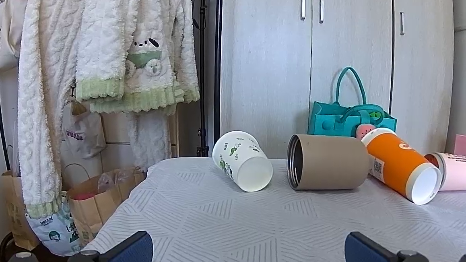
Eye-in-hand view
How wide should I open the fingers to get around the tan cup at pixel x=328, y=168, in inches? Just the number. 2.9
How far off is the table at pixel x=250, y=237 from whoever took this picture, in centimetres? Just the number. 28.6
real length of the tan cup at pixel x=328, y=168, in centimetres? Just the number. 11.9
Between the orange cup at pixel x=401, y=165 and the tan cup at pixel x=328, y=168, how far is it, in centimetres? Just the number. 10.9
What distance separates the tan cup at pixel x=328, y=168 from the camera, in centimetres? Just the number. 37.6
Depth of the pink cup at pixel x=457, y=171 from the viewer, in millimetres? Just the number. 386
